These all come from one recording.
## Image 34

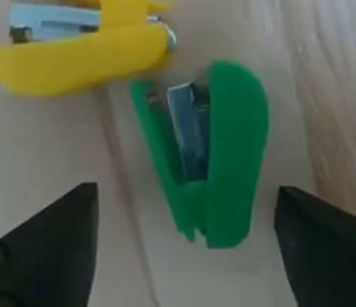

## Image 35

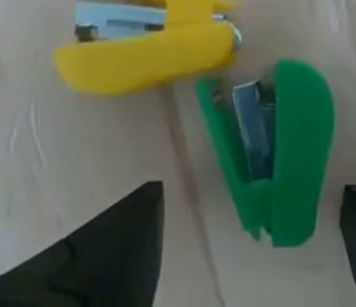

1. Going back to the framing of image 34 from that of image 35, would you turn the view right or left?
right
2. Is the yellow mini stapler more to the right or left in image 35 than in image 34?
right
